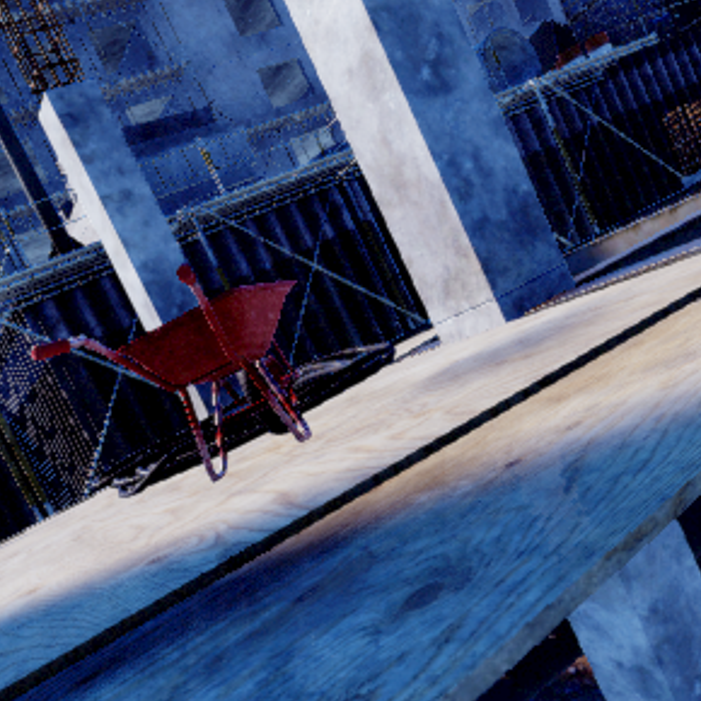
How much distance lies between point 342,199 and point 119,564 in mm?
14500

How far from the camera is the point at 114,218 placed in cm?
878

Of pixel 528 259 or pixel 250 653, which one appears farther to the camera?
pixel 528 259

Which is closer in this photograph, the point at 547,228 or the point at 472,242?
the point at 472,242

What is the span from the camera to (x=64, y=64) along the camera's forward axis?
8.96 m

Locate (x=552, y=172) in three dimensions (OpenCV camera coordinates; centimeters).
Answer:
(451, -387, 1892)

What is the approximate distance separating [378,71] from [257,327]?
2.46 m

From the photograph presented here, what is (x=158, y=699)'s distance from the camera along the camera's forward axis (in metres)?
0.95

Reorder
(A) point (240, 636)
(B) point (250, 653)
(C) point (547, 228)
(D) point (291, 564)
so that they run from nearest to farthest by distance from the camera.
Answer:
1. (B) point (250, 653)
2. (A) point (240, 636)
3. (D) point (291, 564)
4. (C) point (547, 228)

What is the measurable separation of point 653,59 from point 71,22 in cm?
2893

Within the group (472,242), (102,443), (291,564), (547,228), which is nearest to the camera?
(291,564)

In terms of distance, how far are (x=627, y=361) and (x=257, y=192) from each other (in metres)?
11.7

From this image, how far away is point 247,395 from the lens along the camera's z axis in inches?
117

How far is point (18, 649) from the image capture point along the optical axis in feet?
4.48

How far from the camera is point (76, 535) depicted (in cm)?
316

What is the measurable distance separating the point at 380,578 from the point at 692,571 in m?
4.51

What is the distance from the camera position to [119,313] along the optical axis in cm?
1306

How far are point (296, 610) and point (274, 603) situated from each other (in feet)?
0.31

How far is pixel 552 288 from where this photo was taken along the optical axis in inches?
188

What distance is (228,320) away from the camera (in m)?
2.45

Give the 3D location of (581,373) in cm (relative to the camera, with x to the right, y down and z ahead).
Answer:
(53, 7, 186)

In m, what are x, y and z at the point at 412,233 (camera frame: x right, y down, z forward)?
(0.35, -0.67, 4.91)

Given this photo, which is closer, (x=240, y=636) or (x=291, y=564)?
(x=240, y=636)
